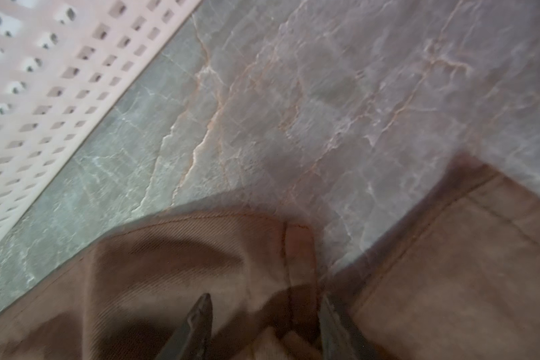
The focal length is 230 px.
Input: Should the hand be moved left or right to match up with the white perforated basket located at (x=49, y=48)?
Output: left
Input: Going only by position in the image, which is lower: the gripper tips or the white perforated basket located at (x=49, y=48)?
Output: the gripper tips
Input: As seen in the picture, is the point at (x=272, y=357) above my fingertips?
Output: no
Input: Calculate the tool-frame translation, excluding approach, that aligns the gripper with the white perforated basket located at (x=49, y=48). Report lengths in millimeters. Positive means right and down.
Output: (-77, -90)
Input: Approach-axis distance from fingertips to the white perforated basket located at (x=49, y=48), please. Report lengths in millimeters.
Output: 33
